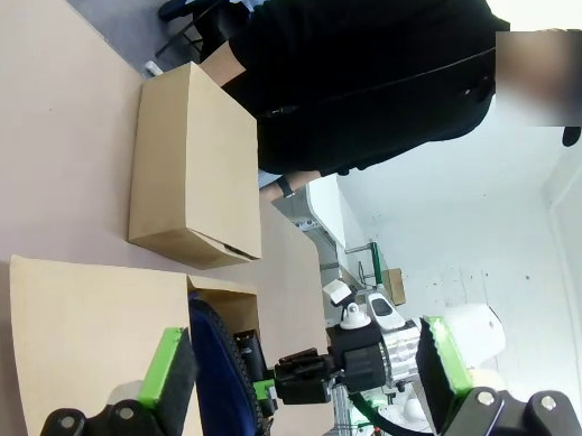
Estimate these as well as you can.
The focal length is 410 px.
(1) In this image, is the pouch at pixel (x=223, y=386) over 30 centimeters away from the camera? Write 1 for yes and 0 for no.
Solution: 1
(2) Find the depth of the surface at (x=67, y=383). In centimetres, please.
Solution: About 26.5 centimeters.
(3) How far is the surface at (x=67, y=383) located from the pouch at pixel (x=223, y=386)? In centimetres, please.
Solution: About 20.2 centimeters.
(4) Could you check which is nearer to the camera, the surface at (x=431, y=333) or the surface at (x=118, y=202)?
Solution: The surface at (x=431, y=333) is closer to the camera.
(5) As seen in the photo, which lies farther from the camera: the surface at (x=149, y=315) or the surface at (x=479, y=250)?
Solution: The surface at (x=479, y=250) sits farther back.
